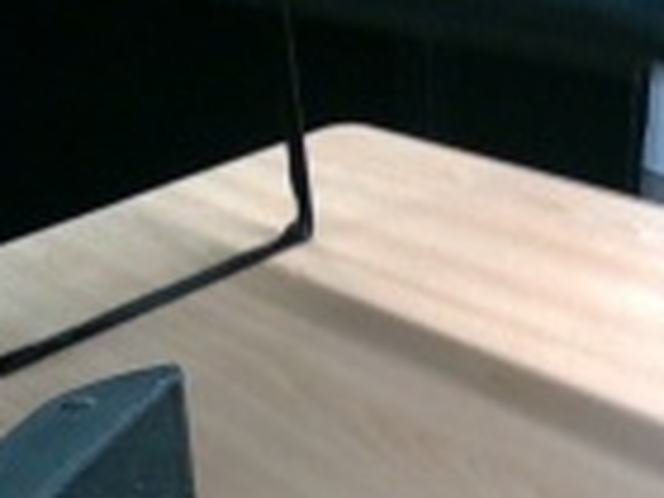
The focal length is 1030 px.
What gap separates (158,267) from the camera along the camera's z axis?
608mm

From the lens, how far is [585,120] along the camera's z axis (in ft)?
6.54

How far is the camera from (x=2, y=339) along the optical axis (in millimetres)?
551

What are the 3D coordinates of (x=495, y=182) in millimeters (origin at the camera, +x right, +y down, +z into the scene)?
(107, -43, 670)

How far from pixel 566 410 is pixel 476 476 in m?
0.06

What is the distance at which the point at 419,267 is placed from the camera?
57.3cm

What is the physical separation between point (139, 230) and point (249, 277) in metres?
0.10

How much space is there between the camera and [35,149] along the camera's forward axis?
1.35 m

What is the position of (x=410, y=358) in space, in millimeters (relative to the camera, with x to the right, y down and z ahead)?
(38, 52, 487)

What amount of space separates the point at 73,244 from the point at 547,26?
49.6cm

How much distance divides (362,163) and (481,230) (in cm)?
14.6

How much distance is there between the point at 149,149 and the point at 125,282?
0.86m

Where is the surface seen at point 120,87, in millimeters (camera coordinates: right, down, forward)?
(-254, -198, 1395)

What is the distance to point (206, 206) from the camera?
684 millimetres

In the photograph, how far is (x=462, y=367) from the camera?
473mm

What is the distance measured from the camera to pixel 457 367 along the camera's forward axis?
1.553ft

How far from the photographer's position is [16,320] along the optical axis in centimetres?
56.8
